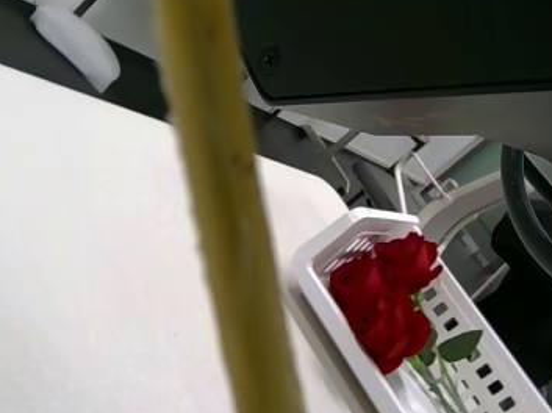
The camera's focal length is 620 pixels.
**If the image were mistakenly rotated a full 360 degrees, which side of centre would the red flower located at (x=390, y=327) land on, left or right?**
right

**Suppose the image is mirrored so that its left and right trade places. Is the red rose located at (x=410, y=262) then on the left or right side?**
left

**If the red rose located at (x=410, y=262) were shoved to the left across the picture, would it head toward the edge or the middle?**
the middle

